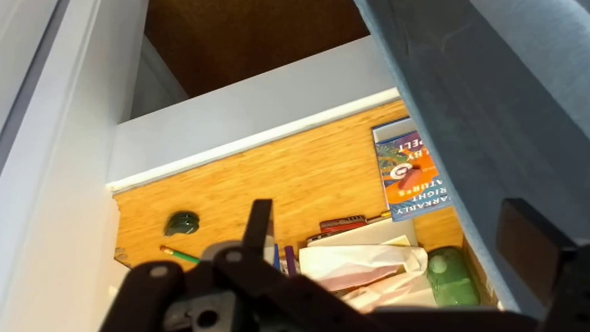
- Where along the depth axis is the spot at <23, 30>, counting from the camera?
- 78.3 cm.
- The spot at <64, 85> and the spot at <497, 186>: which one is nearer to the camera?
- The spot at <497, 186>.
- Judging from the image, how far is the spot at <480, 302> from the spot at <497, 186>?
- 79.9 cm.
